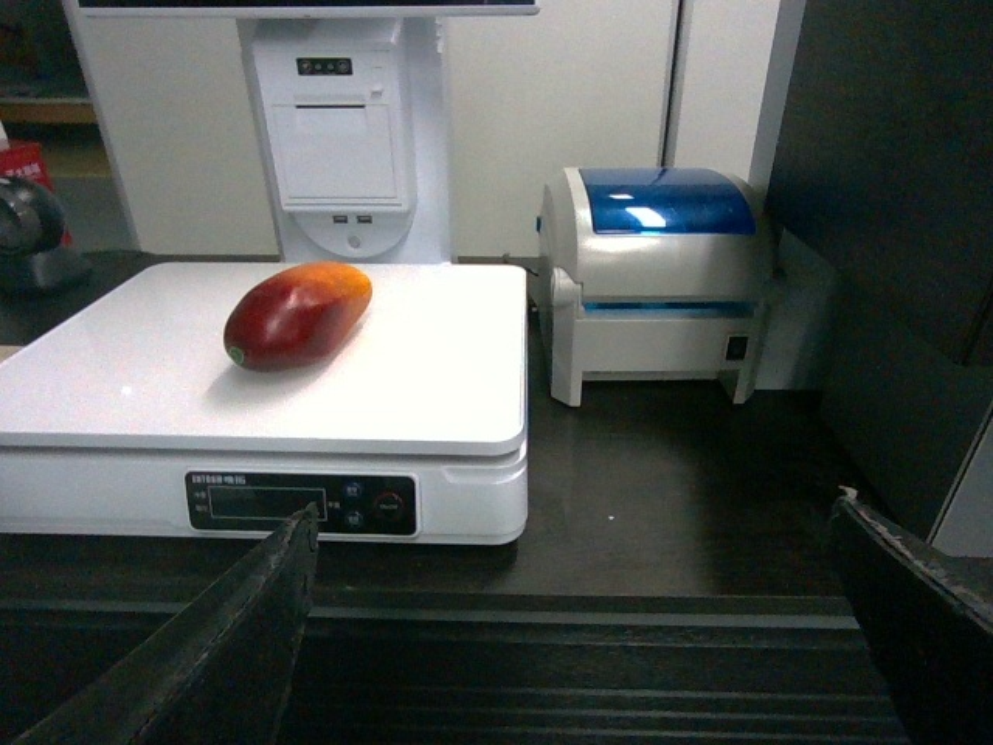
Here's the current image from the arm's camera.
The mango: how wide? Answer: 6.6 cm wide.
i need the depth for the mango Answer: 37.8 cm or so.
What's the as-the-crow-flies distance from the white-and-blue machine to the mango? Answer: Roughly 26.8 cm in a straight line.
